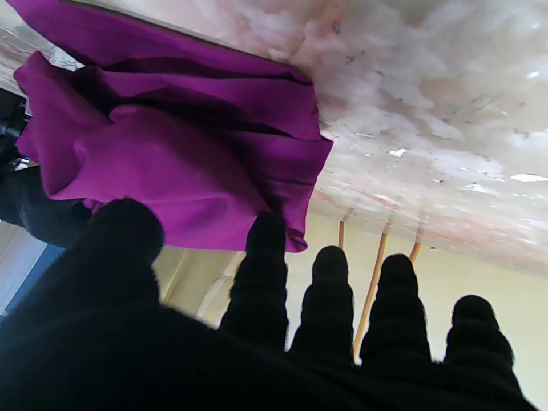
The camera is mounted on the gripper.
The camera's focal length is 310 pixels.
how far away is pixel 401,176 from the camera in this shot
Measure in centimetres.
22.3 centimetres
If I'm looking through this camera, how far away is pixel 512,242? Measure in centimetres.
27.9 centimetres
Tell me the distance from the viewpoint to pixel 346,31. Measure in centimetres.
10.7 centimetres
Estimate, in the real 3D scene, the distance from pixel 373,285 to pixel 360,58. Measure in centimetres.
52.3 centimetres
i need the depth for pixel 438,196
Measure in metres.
0.232 metres
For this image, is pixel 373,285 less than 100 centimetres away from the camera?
yes
